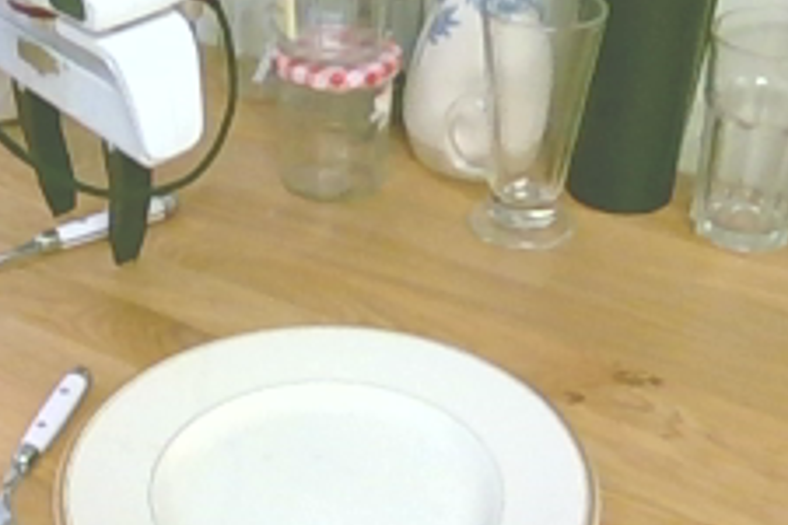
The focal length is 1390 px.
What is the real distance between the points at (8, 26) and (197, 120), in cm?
14.3
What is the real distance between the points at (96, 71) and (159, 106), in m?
0.048
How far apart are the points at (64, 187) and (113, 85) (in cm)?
16.4
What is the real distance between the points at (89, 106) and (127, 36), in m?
0.070
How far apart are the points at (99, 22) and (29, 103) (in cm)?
16.5
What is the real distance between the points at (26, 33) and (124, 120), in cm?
9.7
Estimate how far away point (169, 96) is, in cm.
72.6
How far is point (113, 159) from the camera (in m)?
0.789
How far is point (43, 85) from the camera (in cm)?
79.9
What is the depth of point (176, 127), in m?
0.738
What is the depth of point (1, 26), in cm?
80.8
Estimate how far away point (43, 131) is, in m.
0.855
